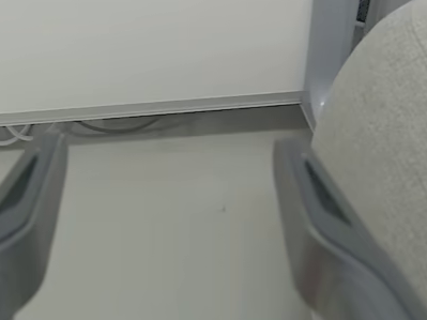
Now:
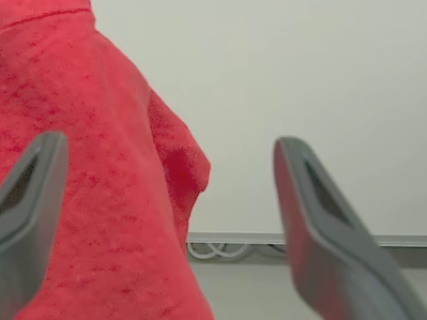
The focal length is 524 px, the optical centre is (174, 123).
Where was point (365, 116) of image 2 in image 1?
out of view
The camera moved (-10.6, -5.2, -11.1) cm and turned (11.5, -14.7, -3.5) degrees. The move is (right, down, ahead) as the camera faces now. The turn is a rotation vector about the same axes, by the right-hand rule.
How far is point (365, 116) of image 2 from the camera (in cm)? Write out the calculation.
In image 1: out of view, so can't triangulate
Depth by eye: about 66.8 cm
